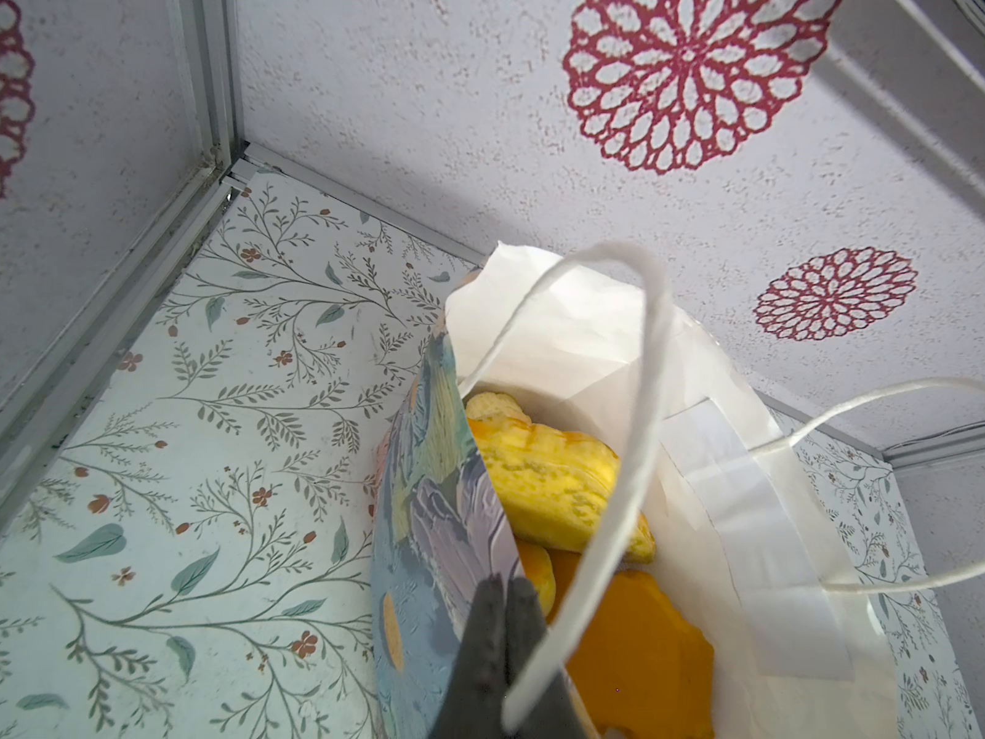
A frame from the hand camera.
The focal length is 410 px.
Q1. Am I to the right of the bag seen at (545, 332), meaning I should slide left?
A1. No.

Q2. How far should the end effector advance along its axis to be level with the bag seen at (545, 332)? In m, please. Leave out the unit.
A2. 0.137

